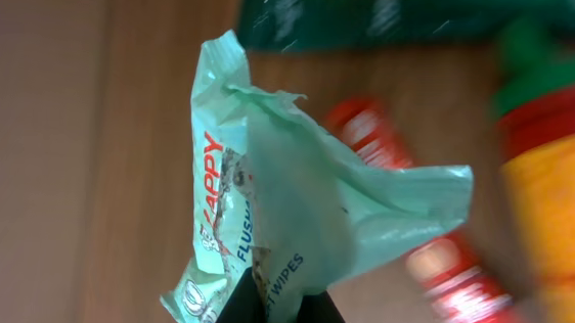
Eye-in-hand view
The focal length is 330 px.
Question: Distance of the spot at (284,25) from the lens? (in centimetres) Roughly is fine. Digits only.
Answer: 23

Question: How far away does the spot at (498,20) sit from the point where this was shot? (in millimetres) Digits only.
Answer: 173

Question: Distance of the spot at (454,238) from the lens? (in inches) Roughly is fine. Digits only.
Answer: 7

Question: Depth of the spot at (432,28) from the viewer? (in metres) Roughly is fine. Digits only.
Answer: 0.18

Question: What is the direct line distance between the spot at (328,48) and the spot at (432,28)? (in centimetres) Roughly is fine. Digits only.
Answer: 6

